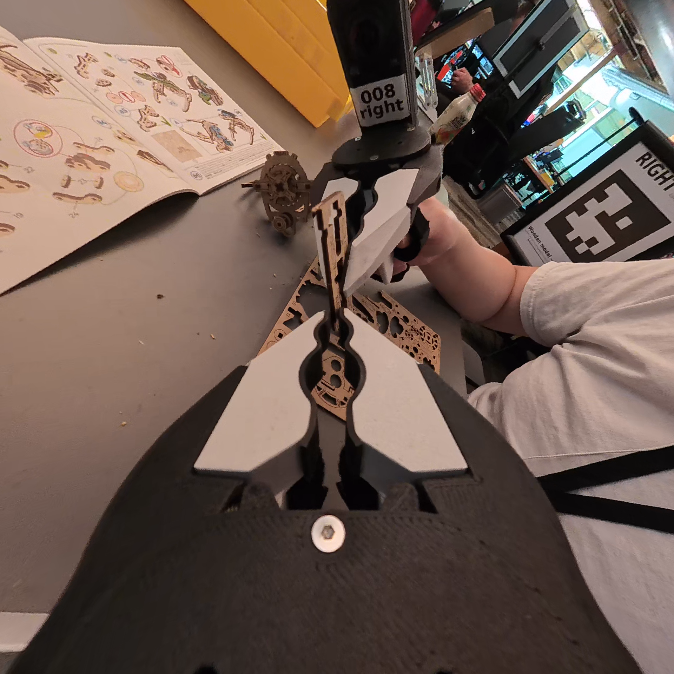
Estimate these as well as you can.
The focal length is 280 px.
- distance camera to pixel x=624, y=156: 58.1 centimetres
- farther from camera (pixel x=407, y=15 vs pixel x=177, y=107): pixel x=177, y=107
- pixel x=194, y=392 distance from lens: 16.2 centimetres
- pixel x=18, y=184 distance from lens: 14.7 centimetres
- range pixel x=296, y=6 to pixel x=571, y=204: 68.3 centimetres
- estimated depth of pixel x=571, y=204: 65.6 centimetres
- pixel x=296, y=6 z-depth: 31.6 centimetres
